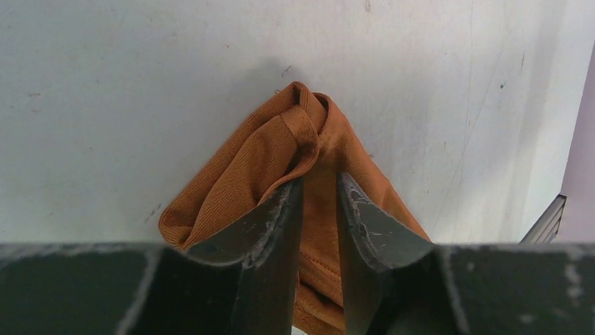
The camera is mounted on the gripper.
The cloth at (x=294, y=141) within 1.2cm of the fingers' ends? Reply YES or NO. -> NO
